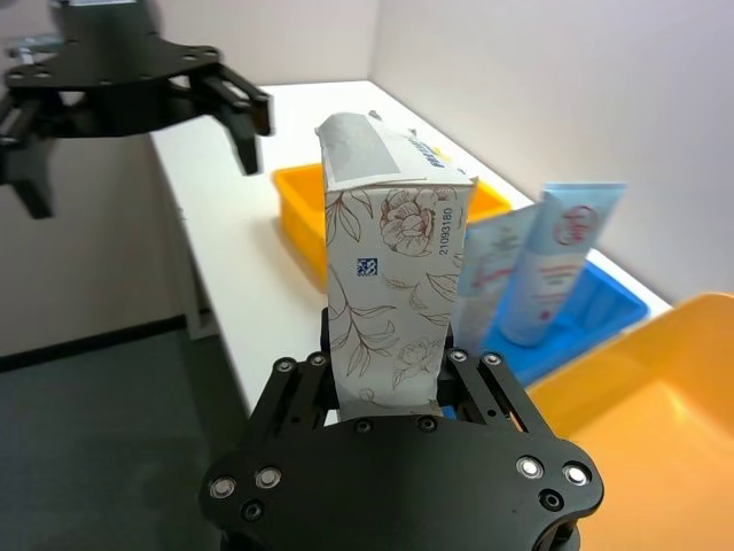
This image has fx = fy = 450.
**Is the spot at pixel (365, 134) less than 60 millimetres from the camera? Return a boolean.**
false

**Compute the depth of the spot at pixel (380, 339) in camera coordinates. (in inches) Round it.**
5 inches

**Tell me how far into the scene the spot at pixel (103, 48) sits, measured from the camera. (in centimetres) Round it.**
21 centimetres

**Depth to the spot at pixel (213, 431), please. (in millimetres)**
1062 millimetres

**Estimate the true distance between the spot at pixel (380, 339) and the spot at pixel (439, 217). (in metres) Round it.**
0.04 metres

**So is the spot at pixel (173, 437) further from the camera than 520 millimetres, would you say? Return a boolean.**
true

